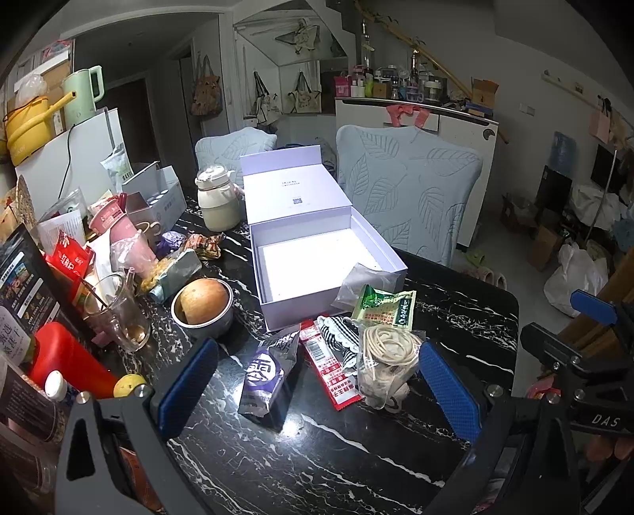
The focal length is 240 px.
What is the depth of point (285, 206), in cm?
50.6
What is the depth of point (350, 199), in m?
0.739
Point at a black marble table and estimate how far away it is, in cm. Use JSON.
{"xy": [317, 456], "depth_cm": 20.9}
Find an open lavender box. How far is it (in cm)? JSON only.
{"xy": [317, 258], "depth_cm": 46.7}
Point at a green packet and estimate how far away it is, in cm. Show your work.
Location: (386, 309)
Edges: (357, 300), (414, 310)
Apparent size = sqrt((414 - 357)**2 + (310 - 300)**2) = 58 px
Actual size ~ 7.2 cm
Depth = focal length * actual size / apparent size = 240 * 7.2 / 58 = 29.8 cm
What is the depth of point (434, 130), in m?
1.237
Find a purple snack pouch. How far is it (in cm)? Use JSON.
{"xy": [264, 374], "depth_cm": 25.5}
